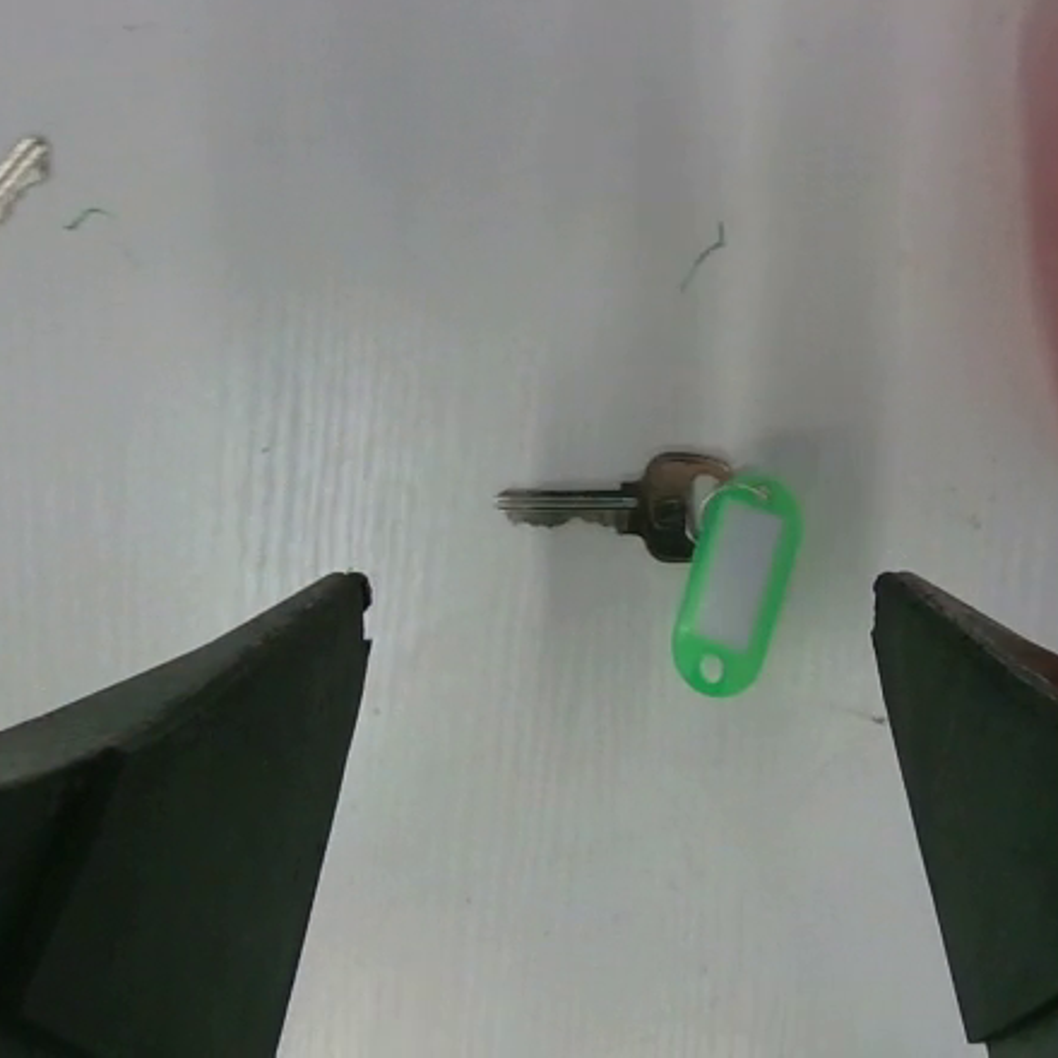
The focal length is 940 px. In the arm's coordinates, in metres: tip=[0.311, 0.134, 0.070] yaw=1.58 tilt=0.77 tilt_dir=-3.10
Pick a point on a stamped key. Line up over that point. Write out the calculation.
Stamped key: pixel (650, 506)
Going straight down, the gripper lands at: (631, 527)
Error right in the picture ~ 0.004 m
Error up in the picture ~ 0.005 m
Picture right, in the arm's axes = (cos(yaw), sin(yaw)) = (cos(1.58), sin(1.58)) = (-0.009, 1.000)
Picture up, in the arm's axes = (-sin(yaw), cos(yaw)) = (-1.000, -0.009)
Move = error right * picture right + error up * picture up = 0.004 * (-0.009, 1.000) + 0.005 * (-1.000, -0.009) = (-0.005, 0.004) m
New position = tip + move = (0.311, 0.134) + (-0.005, 0.004) = (0.306, 0.138) m
Distance to move = sqrt((-0.005)**2 + 0.004**2) = 0.006 m
Lined up already (within 0.02 m)? 0.006 < 0.02, so yes
